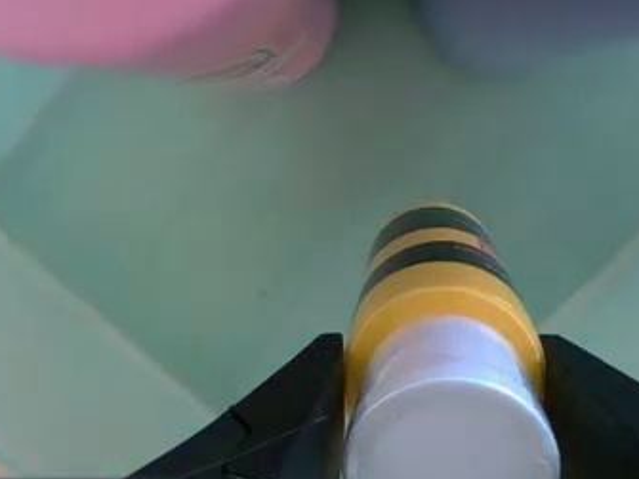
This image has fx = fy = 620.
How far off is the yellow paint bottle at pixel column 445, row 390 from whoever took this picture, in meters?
0.08 m
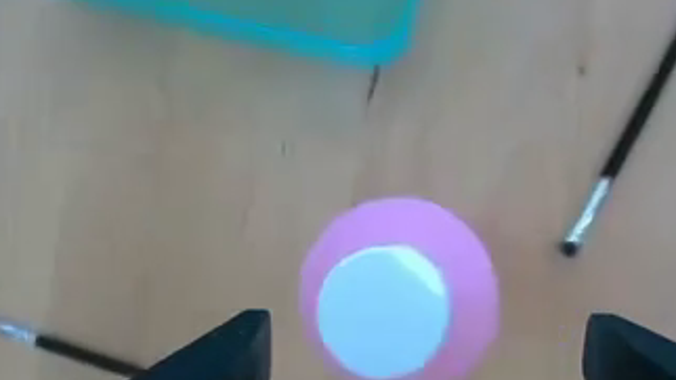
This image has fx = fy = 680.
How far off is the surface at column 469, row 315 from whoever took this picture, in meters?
0.16 m
